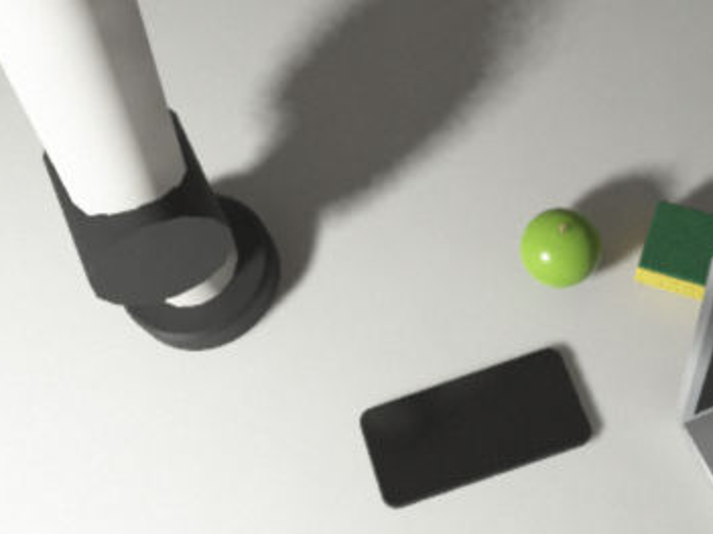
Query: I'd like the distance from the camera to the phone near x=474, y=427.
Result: 62.7 cm
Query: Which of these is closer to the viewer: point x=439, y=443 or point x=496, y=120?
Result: Point x=439, y=443
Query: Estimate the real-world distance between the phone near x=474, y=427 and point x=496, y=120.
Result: 26.5 cm
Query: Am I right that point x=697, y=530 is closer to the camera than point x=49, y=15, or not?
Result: No
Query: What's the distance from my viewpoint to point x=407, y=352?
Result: 66.7 cm
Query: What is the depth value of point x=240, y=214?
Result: 70.1 cm
